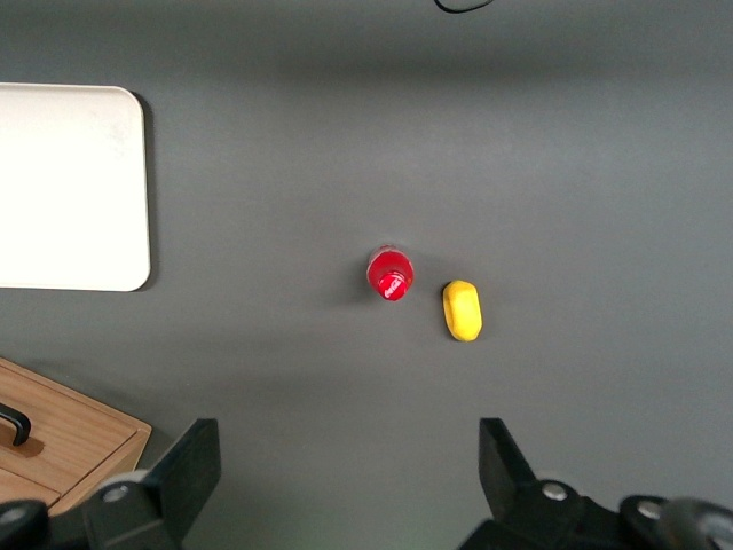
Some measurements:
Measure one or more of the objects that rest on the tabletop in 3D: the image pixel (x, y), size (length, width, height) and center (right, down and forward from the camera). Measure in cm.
1. red bottle: [389, 273], [4.4, 4.2, 18.4], [2.5, -1.2, 50.9] cm
2. yellow object: [460, 299], [7.5, 4.3, 4.9], [12.5, 4.5, 58.5] cm

